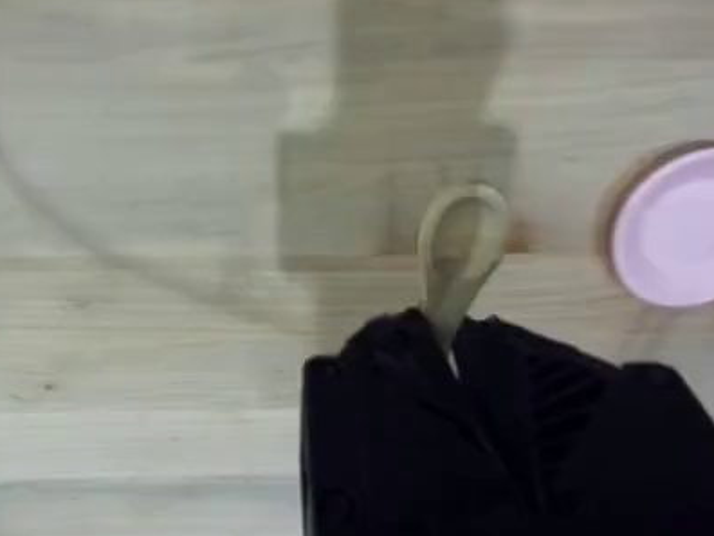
What depth would a depth sensor at the camera report for the surface at x=498, y=129, in cm?
=> ~31.1 centimetres
Find the depth of the pink plate at x=698, y=222. Give it in cm.
=> ~33.5 centimetres
Tell me how far into the scene the surface at x=107, y=132 sits, measured from the camera. Give it in cm.
=> ~29.1 centimetres
Find the depth of the surface at x=390, y=228. Give it in cm.
=> ~32.5 centimetres
The surface at x=309, y=235 is how far from the camera, in cm?
=> ~32.2 centimetres
Could you estimate how far the surface at x=384, y=248 is from the camera, in cm?
=> ~32.9 centimetres
